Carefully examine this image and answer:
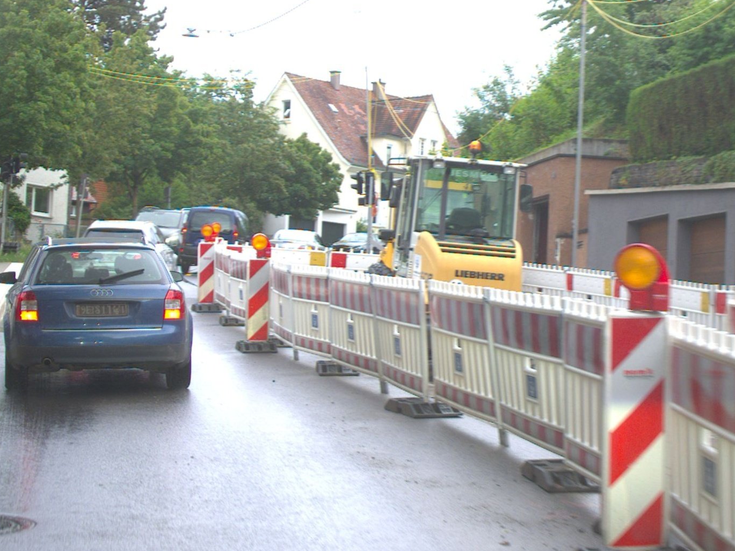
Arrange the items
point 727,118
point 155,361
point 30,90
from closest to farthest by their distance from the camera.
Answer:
point 155,361, point 727,118, point 30,90

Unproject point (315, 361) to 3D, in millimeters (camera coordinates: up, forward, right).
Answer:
(-982, 21090, -597)

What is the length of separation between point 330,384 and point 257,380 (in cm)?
80

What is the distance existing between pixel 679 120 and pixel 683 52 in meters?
9.83

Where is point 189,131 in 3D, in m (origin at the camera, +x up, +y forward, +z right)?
(5.50, 70.62, -6.83)

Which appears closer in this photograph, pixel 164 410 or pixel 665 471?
pixel 665 471

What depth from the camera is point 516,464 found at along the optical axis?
1219cm

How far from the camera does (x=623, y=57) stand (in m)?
39.8

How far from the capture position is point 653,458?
7977 millimetres

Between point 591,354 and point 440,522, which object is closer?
point 440,522

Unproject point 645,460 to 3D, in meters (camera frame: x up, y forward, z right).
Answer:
(-0.79, 7.98, 1.20)

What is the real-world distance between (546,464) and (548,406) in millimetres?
642

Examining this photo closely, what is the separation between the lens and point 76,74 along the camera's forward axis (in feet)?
161

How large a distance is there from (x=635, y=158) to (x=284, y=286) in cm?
1719

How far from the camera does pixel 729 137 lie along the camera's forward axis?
30.7 m

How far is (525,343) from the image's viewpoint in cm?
1220

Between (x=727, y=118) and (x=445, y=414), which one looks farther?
(x=727, y=118)

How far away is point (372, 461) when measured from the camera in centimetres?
1223

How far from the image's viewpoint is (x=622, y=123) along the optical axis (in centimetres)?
4038

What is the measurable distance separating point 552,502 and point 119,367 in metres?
6.55

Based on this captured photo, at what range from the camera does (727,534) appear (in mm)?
7448

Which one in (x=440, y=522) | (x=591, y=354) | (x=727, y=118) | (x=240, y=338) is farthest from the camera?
(x=727, y=118)

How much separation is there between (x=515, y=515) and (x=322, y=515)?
1061mm
